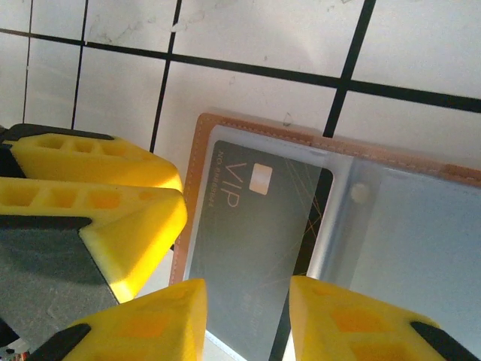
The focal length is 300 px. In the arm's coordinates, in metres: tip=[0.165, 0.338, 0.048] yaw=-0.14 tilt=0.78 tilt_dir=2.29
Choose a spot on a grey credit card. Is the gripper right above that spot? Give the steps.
Grey credit card: pixel (264, 201)
Going straight down, the gripper lands at: (288, 272)
Error right in the image ≈ -0.009 m
Error up in the image ≈ 0.028 m
Image right, in the arm's axes = (cos(yaw), sin(yaw)) = (cos(-0.14), sin(-0.14)) = (0.990, -0.140)
Image up, in the arm's axes = (-sin(yaw), cos(yaw)) = (0.140, 0.990)
Move = error right × image right + error up × image up = -0.009 × (0.990, -0.140) + 0.028 × (0.140, 0.990) = (-0.005, 0.029) m
Goal = tip + move = (0.165, 0.338) + (-0.005, 0.029) = (0.160, 0.367) m
Length of the move = √((-0.005)² + 0.029²) = 0.029 m
Lined up (within 0.02 m)? 0.029 ≥ 0.02, so no
